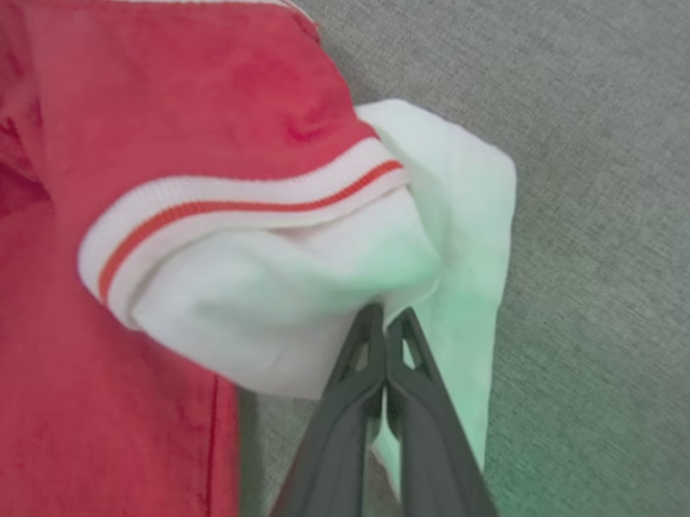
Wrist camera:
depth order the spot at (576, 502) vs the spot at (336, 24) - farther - The spot at (336, 24)
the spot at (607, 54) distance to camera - 0.137 m
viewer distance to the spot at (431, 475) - 0.062 m
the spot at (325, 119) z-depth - 0.093 m
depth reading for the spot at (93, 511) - 0.104 m
